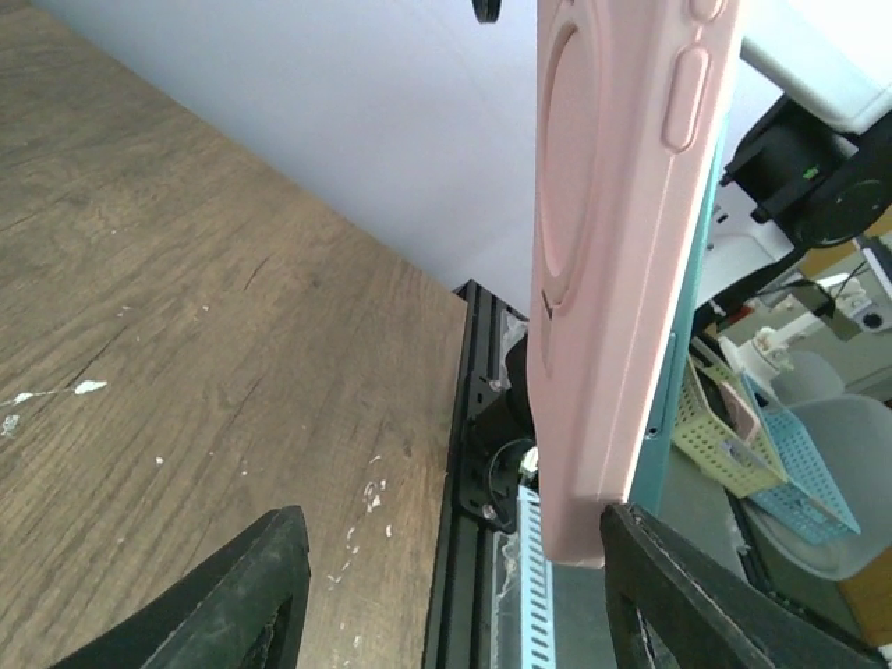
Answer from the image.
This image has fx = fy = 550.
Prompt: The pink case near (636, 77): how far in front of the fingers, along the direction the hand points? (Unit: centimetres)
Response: 1.5 cm

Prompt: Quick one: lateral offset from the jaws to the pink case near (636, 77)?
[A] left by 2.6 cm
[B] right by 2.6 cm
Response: [B]

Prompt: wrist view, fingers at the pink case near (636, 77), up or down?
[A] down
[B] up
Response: [B]

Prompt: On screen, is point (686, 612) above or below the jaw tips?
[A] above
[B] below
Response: [B]

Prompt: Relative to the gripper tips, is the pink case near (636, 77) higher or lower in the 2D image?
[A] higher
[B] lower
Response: [A]

